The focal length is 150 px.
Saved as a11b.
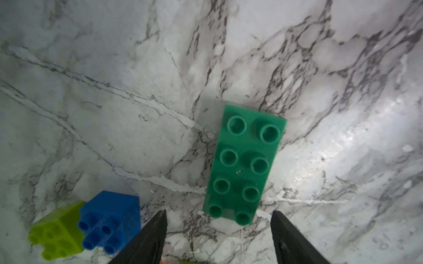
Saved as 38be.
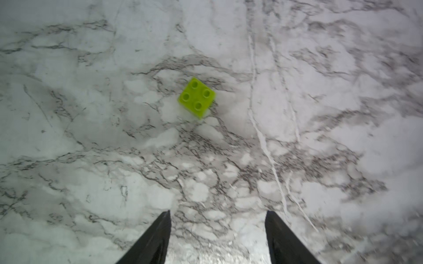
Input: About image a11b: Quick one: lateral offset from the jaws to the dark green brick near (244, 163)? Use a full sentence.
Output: I need to move sideways to line up with the dark green brick near (244, 163), and the move is 1.5 centimeters right.
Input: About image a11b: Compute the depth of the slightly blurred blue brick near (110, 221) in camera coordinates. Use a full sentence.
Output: The distance from the camera to the slightly blurred blue brick near (110, 221) is 9.7 centimeters.
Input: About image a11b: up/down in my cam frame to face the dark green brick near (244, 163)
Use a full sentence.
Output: To point straight at the dark green brick near (244, 163), the robot's hand shifts in its camera picture up.
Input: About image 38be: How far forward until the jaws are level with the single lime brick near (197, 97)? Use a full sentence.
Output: Measured along the approach axis, the fingertips are short of the single lime brick near (197, 97) by 9.9 centimeters.
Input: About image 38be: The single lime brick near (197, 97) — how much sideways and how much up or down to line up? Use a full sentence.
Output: For a straight-on approach to the single lime brick near (197, 97), shift the end effector 2.0 centimeters left and 4.9 centimeters up.
